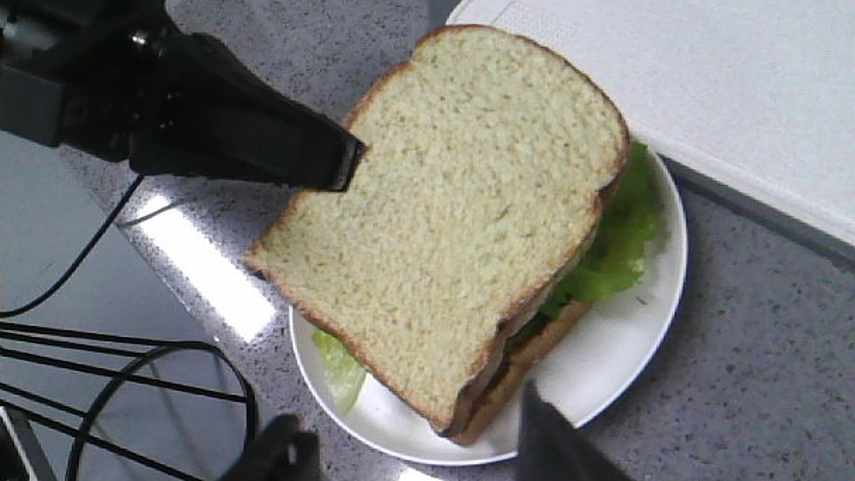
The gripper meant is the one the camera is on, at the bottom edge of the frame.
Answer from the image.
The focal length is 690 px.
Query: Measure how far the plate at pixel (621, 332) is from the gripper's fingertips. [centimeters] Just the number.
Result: 18.3
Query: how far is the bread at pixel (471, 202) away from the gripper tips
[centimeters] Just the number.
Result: 17.3
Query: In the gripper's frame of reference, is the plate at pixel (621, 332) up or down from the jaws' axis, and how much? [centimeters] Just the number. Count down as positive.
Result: 5.0
